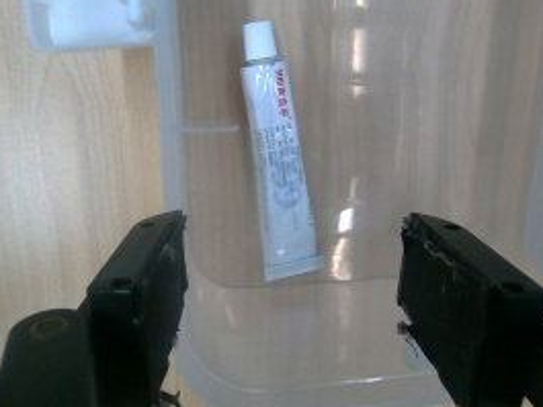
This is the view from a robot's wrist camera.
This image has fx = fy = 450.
Prompt: longest dimension the tube at pixel <281, 156>
a: 0.213 m
b: 0.122 m
Response: b

Prompt: I'd like to know the width of the tube at pixel <281, 156>.
a: 0.039 m
b: 0.022 m
Response: b

